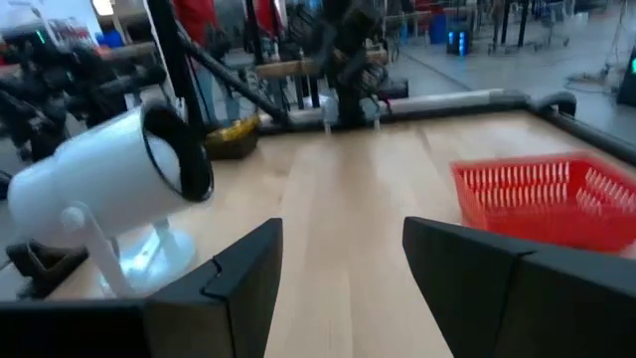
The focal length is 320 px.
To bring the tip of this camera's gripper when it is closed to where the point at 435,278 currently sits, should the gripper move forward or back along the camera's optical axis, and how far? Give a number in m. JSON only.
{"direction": "back", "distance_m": 0.024}

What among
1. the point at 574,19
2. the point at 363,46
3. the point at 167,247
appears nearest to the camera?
the point at 167,247

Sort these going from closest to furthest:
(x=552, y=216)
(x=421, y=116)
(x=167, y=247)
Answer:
(x=552, y=216) < (x=167, y=247) < (x=421, y=116)

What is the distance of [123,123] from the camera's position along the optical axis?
274 millimetres

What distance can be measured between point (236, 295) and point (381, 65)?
541 mm

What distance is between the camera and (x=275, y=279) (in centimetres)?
9.4

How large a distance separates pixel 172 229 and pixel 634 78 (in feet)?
9.715

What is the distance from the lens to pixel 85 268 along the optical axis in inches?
15.14

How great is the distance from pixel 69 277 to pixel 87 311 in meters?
0.440

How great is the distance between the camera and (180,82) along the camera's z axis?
2.263 ft

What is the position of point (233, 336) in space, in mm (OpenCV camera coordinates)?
(-16, 30, 60)

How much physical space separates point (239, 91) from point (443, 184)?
463 mm

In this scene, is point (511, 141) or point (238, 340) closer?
point (238, 340)

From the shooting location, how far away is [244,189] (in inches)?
20.62

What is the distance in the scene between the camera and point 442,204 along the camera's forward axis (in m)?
0.411

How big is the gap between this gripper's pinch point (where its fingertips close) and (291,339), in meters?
0.191

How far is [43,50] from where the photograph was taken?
64.1 cm

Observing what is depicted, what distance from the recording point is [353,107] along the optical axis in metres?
0.704

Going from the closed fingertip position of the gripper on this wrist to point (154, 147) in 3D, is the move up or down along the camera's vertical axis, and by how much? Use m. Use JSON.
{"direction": "up", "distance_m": 0.046}

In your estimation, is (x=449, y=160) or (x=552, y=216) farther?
(x=449, y=160)

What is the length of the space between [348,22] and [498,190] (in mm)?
327

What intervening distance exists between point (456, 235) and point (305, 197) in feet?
1.306

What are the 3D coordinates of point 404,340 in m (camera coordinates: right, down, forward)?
(0.067, 0.125, 0.245)

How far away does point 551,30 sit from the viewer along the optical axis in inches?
162.06

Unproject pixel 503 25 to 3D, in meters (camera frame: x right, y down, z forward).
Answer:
(2.460, -2.006, 4.208)

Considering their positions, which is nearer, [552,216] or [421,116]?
[552,216]

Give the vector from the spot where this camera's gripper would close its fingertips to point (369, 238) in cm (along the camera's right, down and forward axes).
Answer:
(4.9, 5.1, 25.9)
